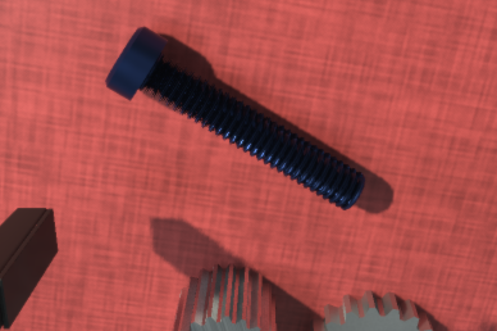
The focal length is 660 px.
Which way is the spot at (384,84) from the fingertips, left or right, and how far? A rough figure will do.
2 cm right.
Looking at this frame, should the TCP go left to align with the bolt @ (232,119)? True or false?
True.
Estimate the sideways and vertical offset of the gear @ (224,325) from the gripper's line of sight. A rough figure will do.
2 cm left and 3 cm down.
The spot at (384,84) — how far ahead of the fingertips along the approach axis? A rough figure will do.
3 cm.
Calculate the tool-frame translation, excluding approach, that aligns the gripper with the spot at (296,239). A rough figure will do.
0 cm right and 2 cm down.
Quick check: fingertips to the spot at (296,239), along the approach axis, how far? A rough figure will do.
3 cm.
